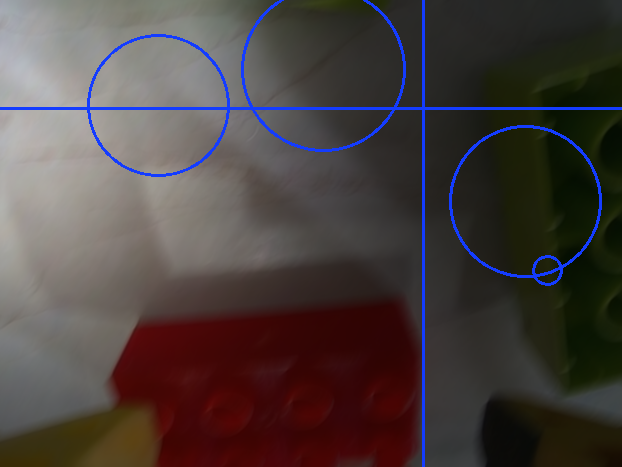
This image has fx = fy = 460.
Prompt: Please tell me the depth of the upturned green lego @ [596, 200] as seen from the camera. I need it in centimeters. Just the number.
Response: 8.0

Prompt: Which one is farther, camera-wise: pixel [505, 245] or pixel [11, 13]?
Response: pixel [505, 245]

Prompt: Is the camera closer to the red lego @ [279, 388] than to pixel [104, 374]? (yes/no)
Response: Yes

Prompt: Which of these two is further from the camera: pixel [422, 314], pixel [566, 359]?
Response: pixel [422, 314]

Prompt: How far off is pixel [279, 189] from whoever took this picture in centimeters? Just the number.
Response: 9.6

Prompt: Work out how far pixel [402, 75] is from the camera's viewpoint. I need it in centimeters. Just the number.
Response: 8.8

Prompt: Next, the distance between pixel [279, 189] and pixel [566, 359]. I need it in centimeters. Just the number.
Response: 6.7

